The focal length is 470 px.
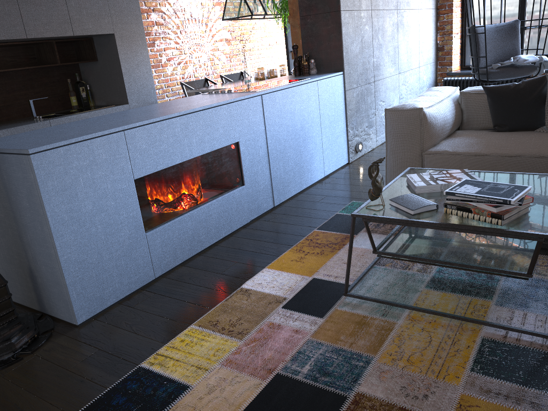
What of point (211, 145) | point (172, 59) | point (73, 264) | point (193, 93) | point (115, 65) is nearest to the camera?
point (73, 264)

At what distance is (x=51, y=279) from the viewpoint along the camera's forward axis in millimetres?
2178

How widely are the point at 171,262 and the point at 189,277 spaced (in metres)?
0.16

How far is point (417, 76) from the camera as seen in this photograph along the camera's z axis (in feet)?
19.2

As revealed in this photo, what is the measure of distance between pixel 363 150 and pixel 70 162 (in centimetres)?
320

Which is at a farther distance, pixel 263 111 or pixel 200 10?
pixel 200 10

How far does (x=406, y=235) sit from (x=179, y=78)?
5.16 m

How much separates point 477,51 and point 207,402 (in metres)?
4.09

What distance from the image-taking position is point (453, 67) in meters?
6.40

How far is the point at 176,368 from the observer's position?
181 centimetres

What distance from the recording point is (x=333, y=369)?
1710 millimetres

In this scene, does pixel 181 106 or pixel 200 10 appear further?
pixel 200 10

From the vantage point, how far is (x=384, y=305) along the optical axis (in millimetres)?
2071

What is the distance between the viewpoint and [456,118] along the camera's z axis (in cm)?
347

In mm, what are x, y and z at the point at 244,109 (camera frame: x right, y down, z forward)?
(-193, -639, 3076)

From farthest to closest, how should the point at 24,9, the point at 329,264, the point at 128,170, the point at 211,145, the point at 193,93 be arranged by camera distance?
the point at 193,93 > the point at 24,9 > the point at 211,145 > the point at 329,264 > the point at 128,170

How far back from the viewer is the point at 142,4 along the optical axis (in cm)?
600

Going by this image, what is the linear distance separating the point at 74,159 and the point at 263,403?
4.32 feet

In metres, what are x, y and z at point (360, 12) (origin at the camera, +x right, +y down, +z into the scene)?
(0.80, -1.80, 4.36)

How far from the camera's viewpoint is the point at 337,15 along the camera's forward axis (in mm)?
4054

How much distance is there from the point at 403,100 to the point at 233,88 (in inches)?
103

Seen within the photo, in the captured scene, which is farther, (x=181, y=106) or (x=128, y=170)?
(x=181, y=106)

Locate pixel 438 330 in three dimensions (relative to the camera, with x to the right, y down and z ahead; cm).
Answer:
(65, 48, 186)
